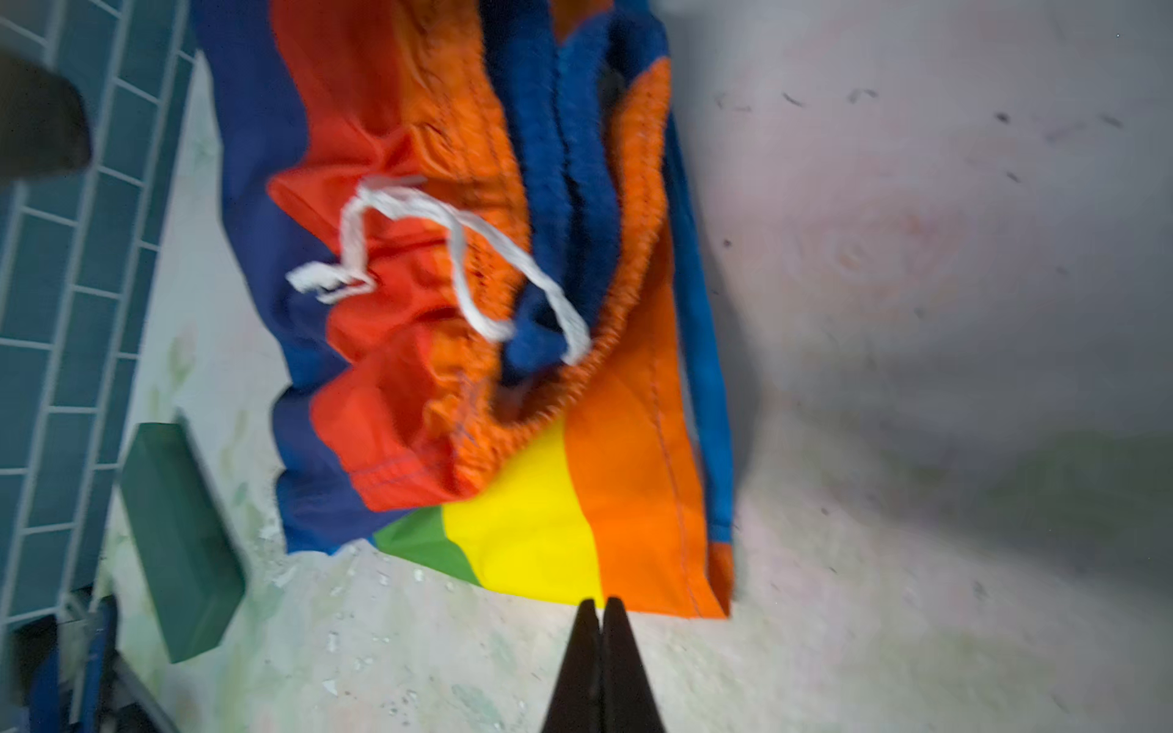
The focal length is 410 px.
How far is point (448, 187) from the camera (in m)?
0.14
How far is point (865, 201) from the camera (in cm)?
15.7
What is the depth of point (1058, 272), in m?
0.13
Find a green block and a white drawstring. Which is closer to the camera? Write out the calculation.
Green block: pixel (193, 571), depth: about 31.2 cm
White drawstring: pixel (401, 202), depth: about 14.2 cm
Comparison: 14.2 < 31.2
Closer: white drawstring
